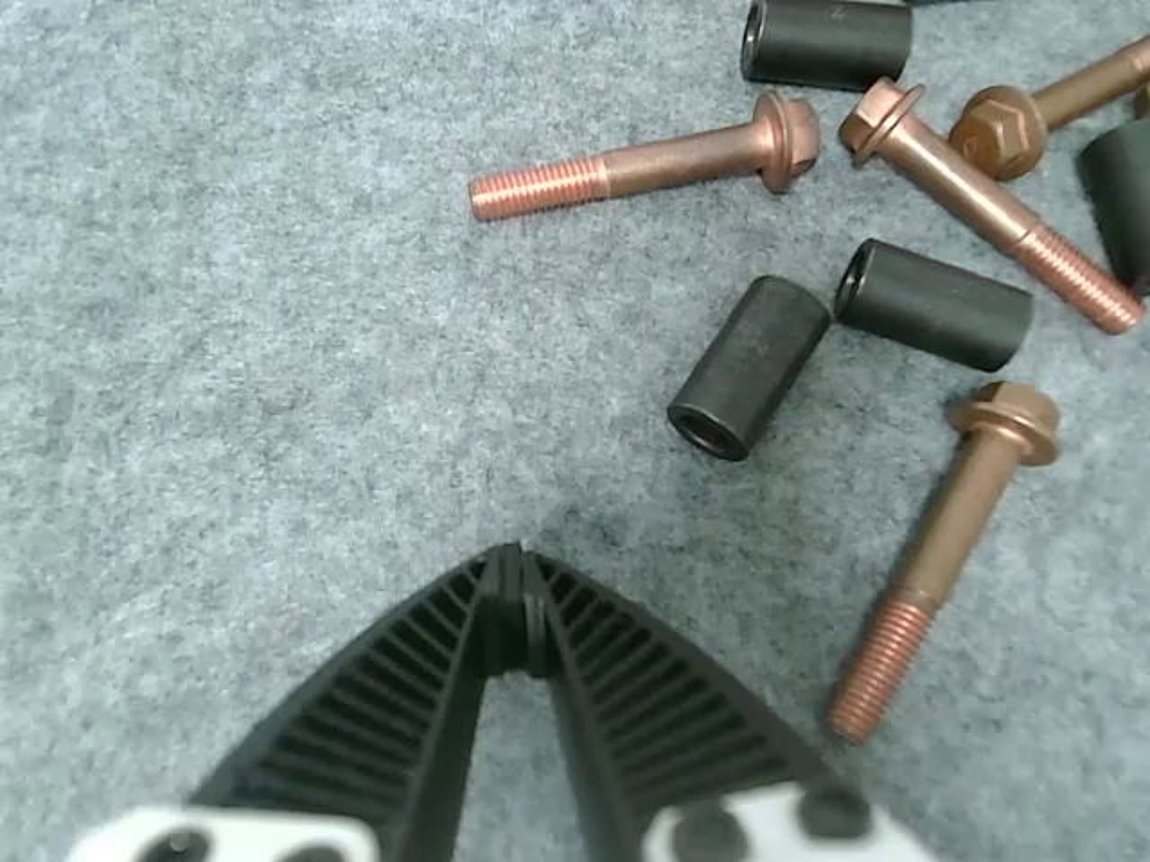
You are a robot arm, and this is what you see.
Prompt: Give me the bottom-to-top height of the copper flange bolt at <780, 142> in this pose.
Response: 1.6 centimeters.

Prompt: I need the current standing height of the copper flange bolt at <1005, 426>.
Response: 1.6 centimeters.

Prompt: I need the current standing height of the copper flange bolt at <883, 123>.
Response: 1.6 centimeters.

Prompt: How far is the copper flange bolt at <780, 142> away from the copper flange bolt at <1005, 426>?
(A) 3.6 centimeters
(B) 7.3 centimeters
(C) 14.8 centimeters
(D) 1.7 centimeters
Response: B

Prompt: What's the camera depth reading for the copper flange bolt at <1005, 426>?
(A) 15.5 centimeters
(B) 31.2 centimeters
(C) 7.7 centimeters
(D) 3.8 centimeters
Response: A

